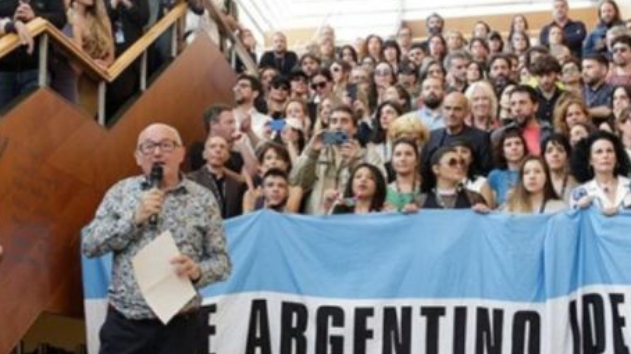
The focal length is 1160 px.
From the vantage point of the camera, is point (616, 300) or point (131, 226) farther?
point (616, 300)

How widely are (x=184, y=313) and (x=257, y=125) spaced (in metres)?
5.98

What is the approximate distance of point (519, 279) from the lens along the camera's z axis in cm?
669

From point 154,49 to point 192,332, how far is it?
205 inches

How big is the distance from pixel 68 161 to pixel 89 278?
27.4 inches

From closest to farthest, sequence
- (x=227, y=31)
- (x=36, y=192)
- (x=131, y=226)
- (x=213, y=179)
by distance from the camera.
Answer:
(x=131, y=226)
(x=36, y=192)
(x=213, y=179)
(x=227, y=31)

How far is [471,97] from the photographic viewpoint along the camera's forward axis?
9.22 metres

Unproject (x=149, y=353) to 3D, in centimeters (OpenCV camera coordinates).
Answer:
(-66, 70, 457)

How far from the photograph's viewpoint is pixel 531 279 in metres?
6.69

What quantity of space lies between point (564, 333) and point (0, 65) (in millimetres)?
3531

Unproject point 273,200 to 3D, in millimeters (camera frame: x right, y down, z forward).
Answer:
(-280, 156, 7657)

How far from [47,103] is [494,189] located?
10.6 ft

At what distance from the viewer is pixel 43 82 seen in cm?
650

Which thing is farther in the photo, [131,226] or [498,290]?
[498,290]

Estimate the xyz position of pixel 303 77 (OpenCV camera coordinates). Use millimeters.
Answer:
(-124, -1025, 12015)

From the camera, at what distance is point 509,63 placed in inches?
458

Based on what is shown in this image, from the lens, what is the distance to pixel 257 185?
8684 millimetres

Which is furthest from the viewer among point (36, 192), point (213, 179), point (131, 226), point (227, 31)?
point (227, 31)

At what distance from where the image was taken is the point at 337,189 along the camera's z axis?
27.7 feet

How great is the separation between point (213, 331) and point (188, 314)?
2147 millimetres

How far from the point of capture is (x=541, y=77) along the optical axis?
9.97 m

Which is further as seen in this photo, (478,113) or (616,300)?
(478,113)

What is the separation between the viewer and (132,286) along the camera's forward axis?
4588mm
